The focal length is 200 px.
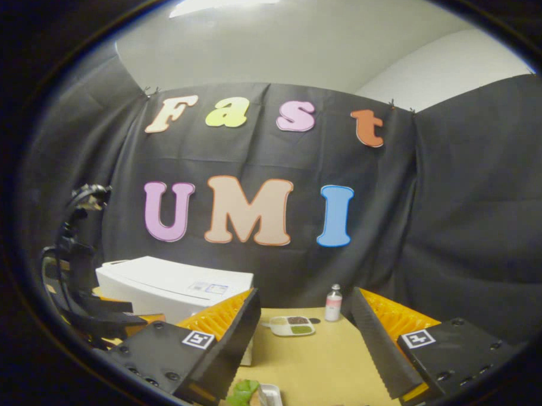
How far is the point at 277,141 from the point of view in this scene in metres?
0.987

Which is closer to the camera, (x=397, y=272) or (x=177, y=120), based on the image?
(x=397, y=272)

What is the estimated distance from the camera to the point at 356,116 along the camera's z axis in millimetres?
1030

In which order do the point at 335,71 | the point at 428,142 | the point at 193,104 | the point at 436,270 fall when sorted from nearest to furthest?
the point at 436,270, the point at 428,142, the point at 193,104, the point at 335,71

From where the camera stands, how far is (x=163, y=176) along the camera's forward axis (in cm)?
90.1

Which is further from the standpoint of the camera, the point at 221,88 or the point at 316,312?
the point at 221,88

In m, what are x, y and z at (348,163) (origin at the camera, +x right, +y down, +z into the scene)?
(0.404, -0.243, 0.950)

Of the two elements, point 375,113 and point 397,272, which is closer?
point 397,272

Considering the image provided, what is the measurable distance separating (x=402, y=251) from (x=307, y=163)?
2.444 feet

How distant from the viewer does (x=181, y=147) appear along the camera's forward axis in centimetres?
94.5

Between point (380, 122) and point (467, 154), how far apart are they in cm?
63.9

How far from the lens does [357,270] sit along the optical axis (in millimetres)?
825

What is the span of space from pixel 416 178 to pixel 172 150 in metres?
1.402

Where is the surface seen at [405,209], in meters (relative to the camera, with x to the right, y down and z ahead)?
(0.720, 0.035, 0.860)

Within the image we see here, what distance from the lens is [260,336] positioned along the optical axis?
52.6 centimetres

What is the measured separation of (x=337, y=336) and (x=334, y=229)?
55.2 centimetres

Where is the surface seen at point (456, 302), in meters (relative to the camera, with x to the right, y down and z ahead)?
(0.712, 0.462, 0.386)

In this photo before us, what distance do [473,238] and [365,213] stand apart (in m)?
0.565

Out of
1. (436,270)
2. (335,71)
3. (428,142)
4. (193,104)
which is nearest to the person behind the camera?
(436,270)

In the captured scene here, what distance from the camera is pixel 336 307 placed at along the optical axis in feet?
2.071

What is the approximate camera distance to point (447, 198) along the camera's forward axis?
2.020ft

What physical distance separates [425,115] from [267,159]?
111.7cm

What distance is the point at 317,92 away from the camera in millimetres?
1121
